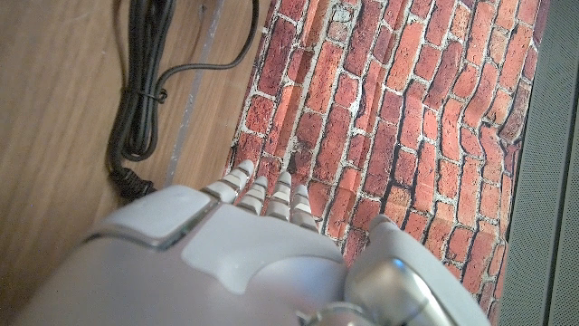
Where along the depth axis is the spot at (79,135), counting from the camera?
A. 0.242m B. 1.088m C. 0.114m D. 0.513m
C
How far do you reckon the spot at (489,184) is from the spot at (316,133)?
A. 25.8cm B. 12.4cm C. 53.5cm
C
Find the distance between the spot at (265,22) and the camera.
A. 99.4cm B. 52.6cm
B
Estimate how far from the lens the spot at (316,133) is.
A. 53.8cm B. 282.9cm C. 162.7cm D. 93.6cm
A
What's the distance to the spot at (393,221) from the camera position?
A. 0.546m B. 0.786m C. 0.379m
A
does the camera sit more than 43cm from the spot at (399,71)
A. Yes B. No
A
